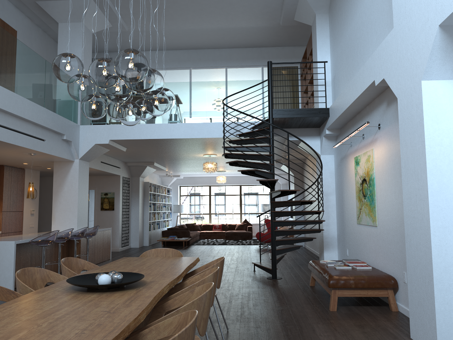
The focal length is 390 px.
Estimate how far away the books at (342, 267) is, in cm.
589.2
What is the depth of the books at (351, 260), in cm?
649.7
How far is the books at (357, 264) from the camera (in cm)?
618.1
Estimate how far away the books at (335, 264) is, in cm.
615.8
